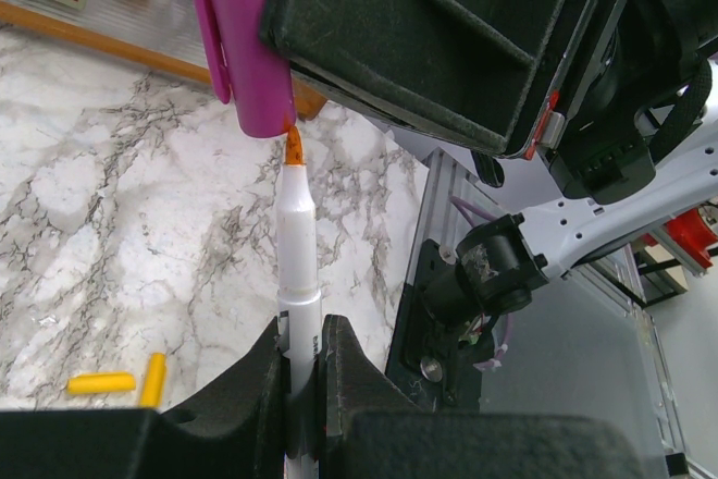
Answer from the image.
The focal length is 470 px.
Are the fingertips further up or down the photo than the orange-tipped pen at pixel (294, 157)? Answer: Down.
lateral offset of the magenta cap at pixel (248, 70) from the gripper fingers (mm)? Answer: 8 millimeters to the left.
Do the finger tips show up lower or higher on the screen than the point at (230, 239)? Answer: Lower.
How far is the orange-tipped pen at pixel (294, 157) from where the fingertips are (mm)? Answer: 67 millimeters.
